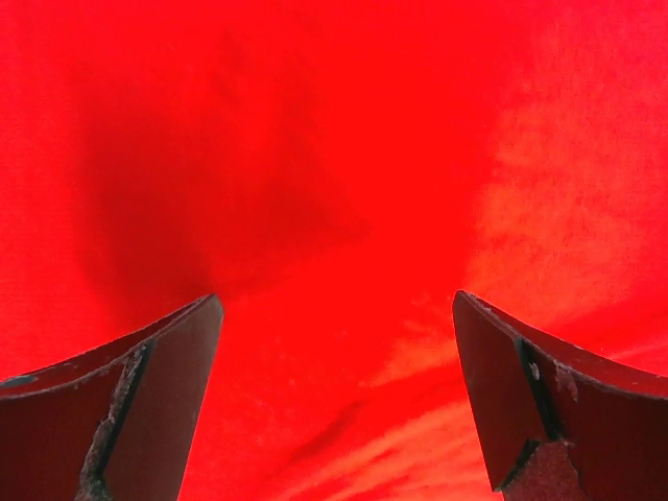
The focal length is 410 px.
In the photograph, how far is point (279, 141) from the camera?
145 millimetres

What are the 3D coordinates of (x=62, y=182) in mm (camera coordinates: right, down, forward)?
(-86, -22, 125)

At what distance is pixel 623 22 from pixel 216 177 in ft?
0.622

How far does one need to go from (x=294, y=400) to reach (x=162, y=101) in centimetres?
12.9

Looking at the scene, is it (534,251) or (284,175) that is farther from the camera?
(534,251)

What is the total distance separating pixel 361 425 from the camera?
0.644 feet

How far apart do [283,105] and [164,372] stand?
0.307ft

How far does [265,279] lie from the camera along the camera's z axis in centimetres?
15.8

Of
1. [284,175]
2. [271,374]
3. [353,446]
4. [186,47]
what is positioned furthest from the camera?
[353,446]

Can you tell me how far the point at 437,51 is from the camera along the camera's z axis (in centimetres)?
15.5

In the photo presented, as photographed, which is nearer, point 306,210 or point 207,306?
point 207,306

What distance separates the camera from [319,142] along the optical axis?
0.493 ft

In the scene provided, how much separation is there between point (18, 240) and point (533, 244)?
0.212 m

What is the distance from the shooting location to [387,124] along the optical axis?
157 millimetres

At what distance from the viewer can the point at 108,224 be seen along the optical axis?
0.437 ft

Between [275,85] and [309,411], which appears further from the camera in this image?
[309,411]

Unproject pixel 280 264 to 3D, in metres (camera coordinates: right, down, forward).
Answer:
(-0.023, 0.005, 0.159)

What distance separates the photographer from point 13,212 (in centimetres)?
12.3

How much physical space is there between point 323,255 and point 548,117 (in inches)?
4.72

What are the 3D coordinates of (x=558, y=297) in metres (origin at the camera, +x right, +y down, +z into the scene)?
(0.119, 0.025, 0.221)

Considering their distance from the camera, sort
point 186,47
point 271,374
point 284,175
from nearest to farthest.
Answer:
point 186,47 → point 284,175 → point 271,374

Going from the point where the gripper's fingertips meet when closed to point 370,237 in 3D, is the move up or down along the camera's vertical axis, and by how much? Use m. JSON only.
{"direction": "up", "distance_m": 0.025}

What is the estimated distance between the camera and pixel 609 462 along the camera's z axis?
63 mm

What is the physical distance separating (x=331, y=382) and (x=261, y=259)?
2.66 inches

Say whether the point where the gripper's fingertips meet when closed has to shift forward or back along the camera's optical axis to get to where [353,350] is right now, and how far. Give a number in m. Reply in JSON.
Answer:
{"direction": "forward", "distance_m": 0.033}

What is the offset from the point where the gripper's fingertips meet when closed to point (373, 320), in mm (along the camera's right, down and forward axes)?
(16, 12, 33)

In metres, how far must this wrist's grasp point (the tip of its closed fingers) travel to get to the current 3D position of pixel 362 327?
0.037
